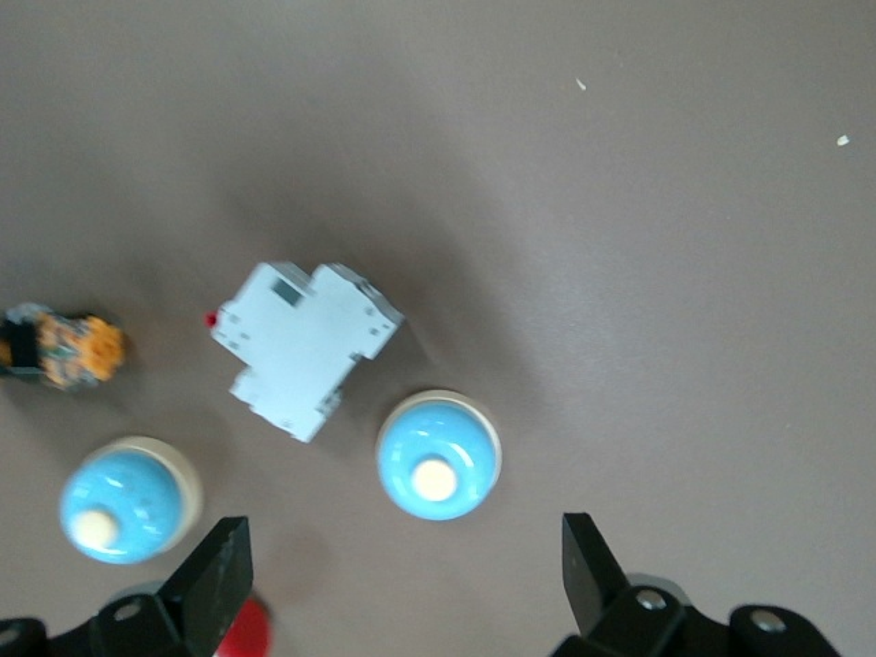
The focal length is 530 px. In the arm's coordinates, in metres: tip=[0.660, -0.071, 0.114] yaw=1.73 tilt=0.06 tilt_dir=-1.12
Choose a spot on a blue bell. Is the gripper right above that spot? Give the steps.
Blue bell: pixel (438, 456)
Going straight down, the gripper lands at: (426, 434)
Offset right in the image ≈ 0.005 m
Offset up in the image ≈ -0.010 m
Image right, in the arm's axes = (cos(yaw), sin(yaw)) = (cos(1.73), sin(1.73)) = (-0.159, 0.987)
Image up, in the arm's axes = (-sin(yaw), cos(yaw)) = (-0.987, -0.159)
Move = offset right × image right + offset up × image up = 0.005 × (-0.159, 0.987) + (-0.010) × (-0.987, -0.159) = (0.009, 0.007) m
New position = tip + move = (0.660, -0.071) + (0.009, 0.007) = (0.669, -0.064) m
Length of the move = √(0.009² + 0.007²) = 0.011 m
Lined up (within 0.02 m)? 0.011 < 0.02, so yes
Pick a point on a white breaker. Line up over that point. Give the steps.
White breaker: pixel (304, 346)
Going straight down, the gripper lands at: (426, 434)
Offset right in the image ≈ -0.056 m
Offset up in the image ≈ 0.041 m
Image right, in the arm's axes = (cos(yaw), sin(yaw)) = (cos(1.73), sin(1.73)) = (-0.159, 0.987)
Image up, in the arm's axes = (-sin(yaw), cos(yaw)) = (-0.987, -0.159)
Move = offset right × image right + offset up × image up = -0.056 × (-0.159, 0.987) + 0.041 × (-0.987, -0.159) = (-0.032, -0.062) m
New position = tip + move = (0.660, -0.071) + (-0.032, -0.062) = (0.628, -0.133) m
Length of the move = √((-0.032)² + (-0.062)²) = 0.070 m
Lined up before the move (within 0.02 m)? 0.070 ≥ 0.02, so no
